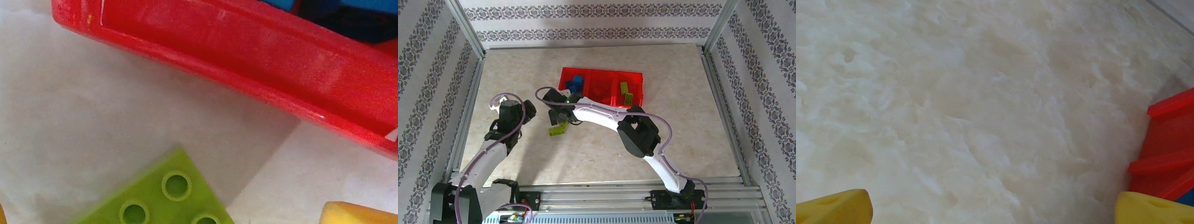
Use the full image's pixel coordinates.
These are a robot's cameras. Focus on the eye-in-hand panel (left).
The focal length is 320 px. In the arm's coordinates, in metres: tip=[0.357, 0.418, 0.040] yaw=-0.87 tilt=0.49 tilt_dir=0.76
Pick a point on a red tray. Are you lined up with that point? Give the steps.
Red tray: at (242, 42)
Spot straight below the gripper: (164, 210)
Offset right in the image ≈ 0.021 m
Offset up in the image ≈ 0.049 m
Image right, in the arm's axes = (cos(yaw), sin(yaw)) = (cos(-0.87), sin(-0.87)) = (0.645, -0.764)
Image up, in the arm's axes = (-sin(yaw), cos(yaw)) = (0.764, 0.645)
Move = offset right * image right + offset up * image up = 0.021 * (0.645, -0.764) + 0.049 * (0.764, 0.645) = (0.051, 0.016) m
Target = tip + move = (0.357, 0.418) + (0.051, 0.016) = (0.408, 0.434) m
Distance to move = sqrt(0.051^2 + 0.016^2) = 0.053 m
Lined up (within 0.02 m)? 0.053 >= 0.02, so no
